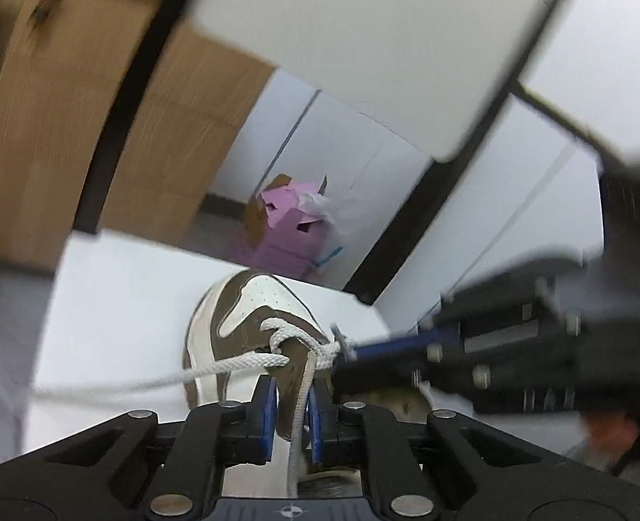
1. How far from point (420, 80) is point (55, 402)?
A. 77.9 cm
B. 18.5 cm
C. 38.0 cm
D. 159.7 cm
C
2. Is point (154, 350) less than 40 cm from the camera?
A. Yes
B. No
A
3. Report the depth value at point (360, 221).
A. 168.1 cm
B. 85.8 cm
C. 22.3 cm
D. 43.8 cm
B
